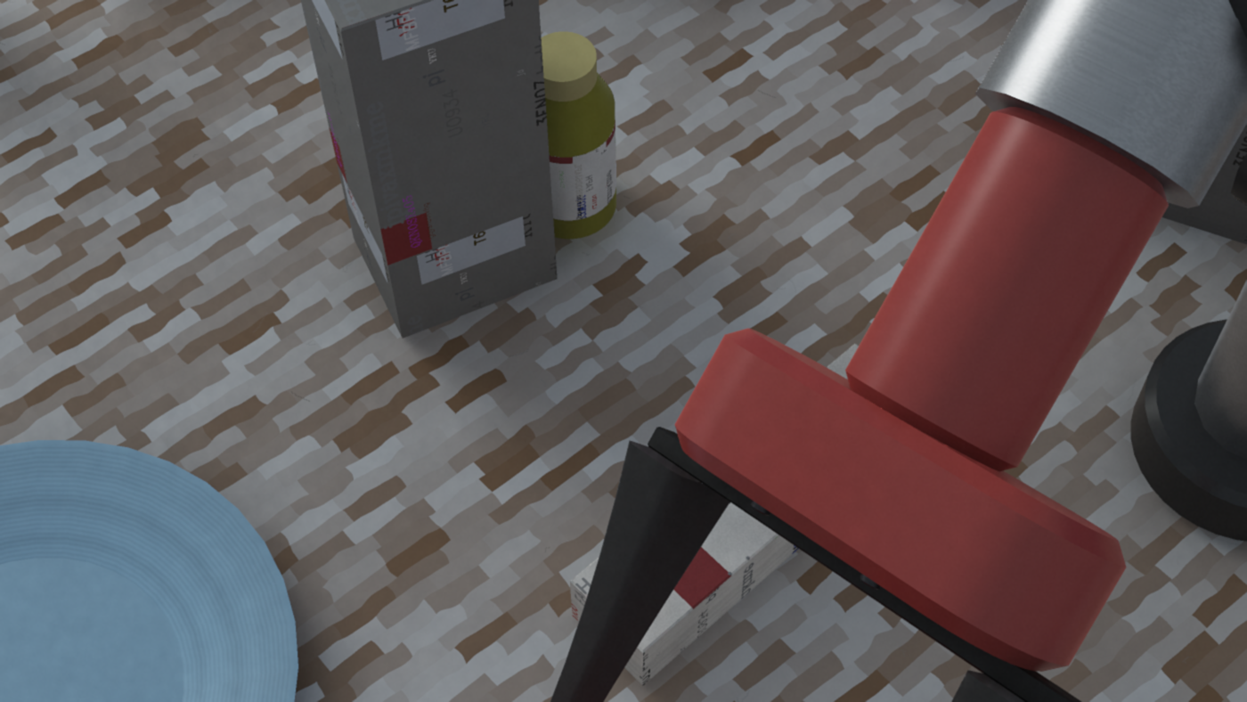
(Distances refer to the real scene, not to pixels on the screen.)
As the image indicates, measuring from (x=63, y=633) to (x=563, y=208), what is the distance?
294mm

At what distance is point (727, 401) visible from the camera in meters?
0.42

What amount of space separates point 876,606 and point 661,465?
13.35 inches

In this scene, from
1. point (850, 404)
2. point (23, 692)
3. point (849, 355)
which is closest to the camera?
point (850, 404)

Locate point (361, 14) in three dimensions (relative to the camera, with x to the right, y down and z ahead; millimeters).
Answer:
(-98, -125, 666)

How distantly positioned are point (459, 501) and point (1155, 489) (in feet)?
1.00

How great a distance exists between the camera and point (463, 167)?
0.76 metres

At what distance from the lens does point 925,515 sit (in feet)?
1.27

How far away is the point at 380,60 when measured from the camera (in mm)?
683

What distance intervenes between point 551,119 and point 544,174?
0.03 meters

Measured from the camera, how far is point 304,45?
3.072 ft

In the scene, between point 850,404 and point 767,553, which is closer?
point 850,404

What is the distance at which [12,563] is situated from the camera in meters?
0.77

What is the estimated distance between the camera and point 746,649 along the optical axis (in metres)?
0.75

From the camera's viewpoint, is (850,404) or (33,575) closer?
(850,404)

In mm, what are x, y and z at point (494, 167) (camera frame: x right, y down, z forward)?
(-55, -79, 764)

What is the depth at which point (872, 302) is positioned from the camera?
843 millimetres

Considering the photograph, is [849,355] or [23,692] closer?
[23,692]

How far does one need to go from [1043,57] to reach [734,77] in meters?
0.53

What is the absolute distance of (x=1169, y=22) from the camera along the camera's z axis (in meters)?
0.38

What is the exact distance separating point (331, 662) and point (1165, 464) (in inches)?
14.30

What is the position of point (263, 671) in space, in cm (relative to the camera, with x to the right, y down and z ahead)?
(-14.6, 13.0, 72.6)

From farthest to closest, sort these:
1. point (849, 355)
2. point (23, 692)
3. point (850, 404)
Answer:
1. point (849, 355)
2. point (23, 692)
3. point (850, 404)
